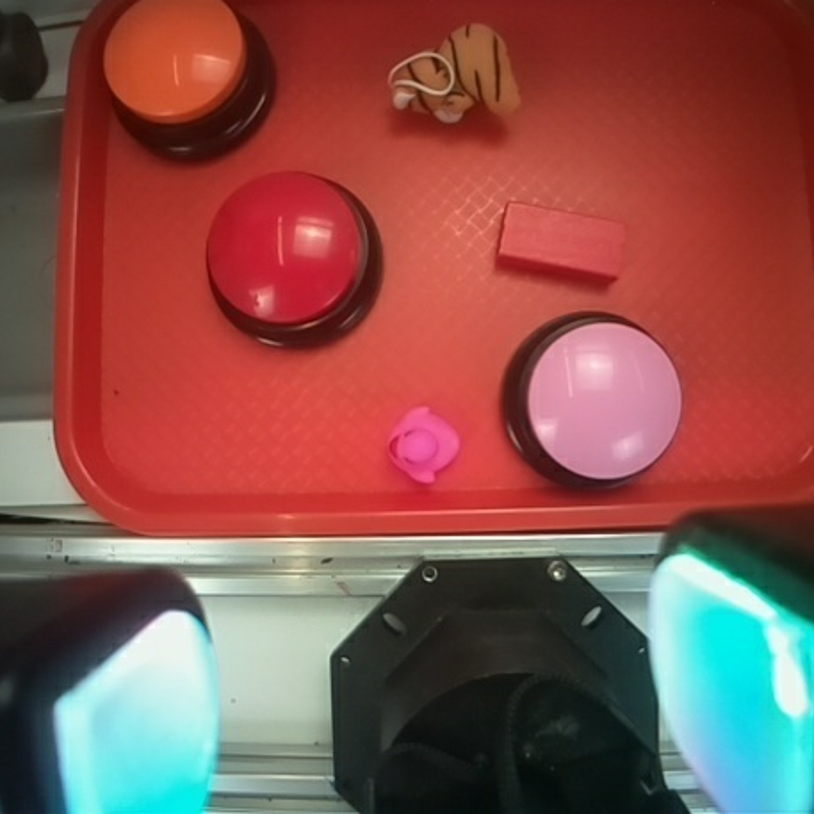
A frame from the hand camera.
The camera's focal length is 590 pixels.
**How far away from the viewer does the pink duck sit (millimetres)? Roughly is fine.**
277

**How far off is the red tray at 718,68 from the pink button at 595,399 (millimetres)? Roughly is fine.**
199

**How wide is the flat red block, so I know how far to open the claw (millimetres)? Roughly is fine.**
31

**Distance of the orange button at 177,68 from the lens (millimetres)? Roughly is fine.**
265

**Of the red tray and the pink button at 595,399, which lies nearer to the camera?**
pink button

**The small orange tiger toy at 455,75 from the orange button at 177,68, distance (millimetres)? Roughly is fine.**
130

